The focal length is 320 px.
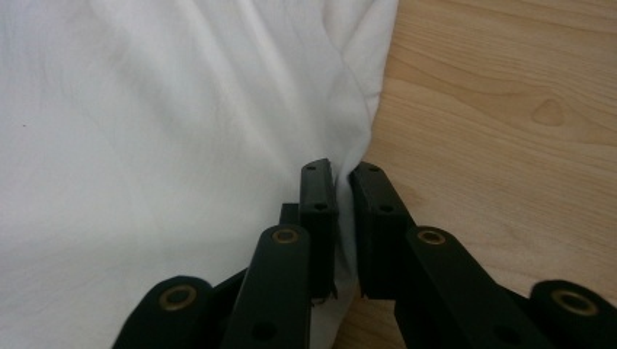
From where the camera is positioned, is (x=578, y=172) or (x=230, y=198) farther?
(x=578, y=172)

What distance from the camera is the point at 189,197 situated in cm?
9.5

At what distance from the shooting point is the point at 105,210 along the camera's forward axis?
9.3cm

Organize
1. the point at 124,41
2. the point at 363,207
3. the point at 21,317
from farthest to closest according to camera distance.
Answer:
the point at 124,41 > the point at 21,317 > the point at 363,207

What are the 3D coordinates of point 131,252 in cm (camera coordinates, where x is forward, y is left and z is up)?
(8.8, 4.9, -2.2)

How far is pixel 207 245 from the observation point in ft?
0.293

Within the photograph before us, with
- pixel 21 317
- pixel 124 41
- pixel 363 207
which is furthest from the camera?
pixel 124 41

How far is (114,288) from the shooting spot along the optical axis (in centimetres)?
8.3

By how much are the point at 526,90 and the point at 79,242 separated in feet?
0.575

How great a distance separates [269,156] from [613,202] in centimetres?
12.4

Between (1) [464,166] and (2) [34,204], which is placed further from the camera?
(1) [464,166]

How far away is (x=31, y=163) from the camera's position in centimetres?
10.0

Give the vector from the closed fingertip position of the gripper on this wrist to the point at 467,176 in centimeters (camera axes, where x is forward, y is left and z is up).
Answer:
(0.7, -5.2, 0.6)

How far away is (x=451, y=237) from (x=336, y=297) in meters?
0.033

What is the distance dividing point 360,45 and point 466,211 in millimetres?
81

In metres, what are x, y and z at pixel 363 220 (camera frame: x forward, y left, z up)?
(0.078, -0.014, -0.011)

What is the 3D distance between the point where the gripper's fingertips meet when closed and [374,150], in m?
0.027

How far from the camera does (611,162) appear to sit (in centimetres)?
12.1

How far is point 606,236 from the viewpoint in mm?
109

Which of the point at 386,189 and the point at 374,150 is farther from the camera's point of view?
the point at 374,150

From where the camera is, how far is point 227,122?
0.354ft

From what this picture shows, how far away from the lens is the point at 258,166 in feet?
0.326

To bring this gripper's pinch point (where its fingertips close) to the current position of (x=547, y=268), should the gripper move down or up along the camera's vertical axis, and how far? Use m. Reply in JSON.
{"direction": "down", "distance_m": 0.025}

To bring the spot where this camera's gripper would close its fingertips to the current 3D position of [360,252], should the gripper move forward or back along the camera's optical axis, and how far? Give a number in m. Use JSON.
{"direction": "back", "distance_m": 0.034}

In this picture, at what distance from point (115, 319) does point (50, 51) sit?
0.115 meters

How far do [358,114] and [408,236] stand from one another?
0.051m

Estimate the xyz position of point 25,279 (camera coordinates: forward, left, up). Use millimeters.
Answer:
(109, 98, -37)
